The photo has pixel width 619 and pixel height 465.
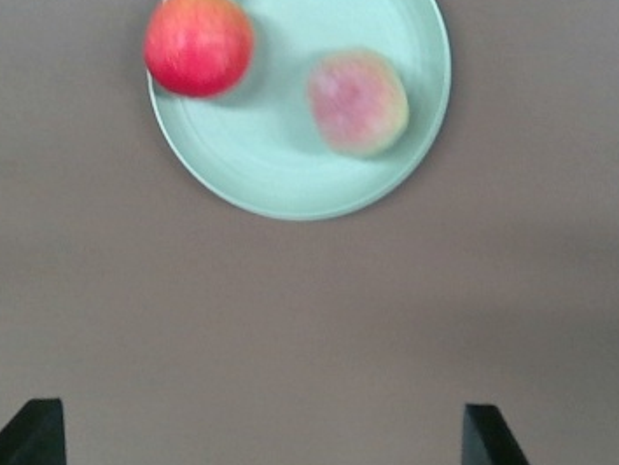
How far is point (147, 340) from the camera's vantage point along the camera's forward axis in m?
0.591

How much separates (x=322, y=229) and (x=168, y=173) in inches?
5.27

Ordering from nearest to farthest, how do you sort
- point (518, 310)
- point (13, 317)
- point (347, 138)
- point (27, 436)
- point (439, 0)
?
1. point (27, 436)
2. point (347, 138)
3. point (439, 0)
4. point (518, 310)
5. point (13, 317)

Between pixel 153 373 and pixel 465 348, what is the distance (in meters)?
0.268

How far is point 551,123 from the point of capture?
20.51 inches

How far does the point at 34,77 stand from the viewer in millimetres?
539

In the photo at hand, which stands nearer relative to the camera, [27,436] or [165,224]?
[27,436]

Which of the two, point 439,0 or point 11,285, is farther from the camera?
point 11,285

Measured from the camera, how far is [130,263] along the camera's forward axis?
0.575 meters

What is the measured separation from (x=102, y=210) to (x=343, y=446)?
28.9 cm

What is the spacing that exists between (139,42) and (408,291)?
29.6cm

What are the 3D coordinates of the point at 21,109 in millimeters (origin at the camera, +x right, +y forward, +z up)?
(-236, 547, 101)

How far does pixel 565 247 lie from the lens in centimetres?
54.4

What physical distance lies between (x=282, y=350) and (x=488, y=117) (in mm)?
257

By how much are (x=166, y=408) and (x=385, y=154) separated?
0.963 feet

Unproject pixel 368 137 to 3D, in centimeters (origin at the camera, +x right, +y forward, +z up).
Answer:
(4.1, 47.0, 6.7)

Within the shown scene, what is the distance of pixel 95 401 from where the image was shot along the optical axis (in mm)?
610

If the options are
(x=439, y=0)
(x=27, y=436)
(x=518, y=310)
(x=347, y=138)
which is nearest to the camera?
(x=27, y=436)

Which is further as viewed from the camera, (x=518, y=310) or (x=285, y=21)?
(x=518, y=310)

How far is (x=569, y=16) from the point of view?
499mm

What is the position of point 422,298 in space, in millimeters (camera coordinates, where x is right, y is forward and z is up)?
(93, 563, -53)

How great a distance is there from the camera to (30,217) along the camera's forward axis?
57.1cm

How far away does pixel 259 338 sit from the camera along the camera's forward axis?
0.583 m
